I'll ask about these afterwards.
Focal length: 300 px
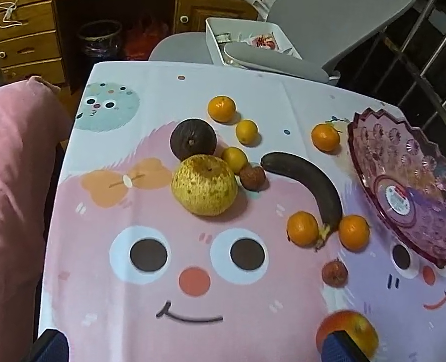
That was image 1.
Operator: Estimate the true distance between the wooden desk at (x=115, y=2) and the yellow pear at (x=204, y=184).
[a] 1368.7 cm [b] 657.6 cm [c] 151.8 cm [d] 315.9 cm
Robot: [c]
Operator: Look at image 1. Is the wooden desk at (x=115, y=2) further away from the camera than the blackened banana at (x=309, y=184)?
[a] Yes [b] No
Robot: [a]
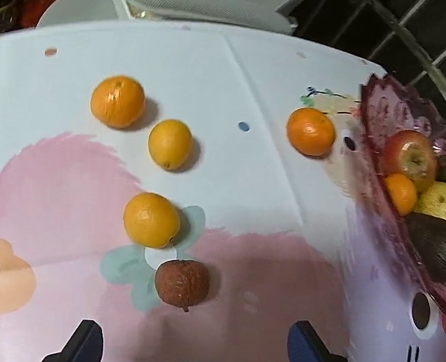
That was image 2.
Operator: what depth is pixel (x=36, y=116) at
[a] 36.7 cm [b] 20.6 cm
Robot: [b]
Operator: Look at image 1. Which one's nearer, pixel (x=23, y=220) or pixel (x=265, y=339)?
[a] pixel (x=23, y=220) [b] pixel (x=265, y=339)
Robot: [b]
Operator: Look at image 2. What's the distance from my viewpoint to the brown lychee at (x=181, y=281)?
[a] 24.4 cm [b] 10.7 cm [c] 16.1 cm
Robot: [c]
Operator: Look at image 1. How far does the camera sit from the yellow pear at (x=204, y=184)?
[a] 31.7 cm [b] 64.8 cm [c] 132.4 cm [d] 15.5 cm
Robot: [a]
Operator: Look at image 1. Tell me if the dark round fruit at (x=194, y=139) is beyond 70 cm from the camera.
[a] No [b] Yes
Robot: [a]
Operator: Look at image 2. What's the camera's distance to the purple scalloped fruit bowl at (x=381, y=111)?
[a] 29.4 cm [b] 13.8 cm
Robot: [a]
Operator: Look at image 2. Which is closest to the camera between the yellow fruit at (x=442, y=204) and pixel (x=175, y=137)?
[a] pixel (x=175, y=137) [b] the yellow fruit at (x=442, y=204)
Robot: [a]
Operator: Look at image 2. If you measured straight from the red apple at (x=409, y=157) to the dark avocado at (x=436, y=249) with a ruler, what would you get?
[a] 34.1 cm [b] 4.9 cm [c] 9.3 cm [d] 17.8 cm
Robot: [c]
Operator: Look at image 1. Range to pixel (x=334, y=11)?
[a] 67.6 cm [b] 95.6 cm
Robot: [a]
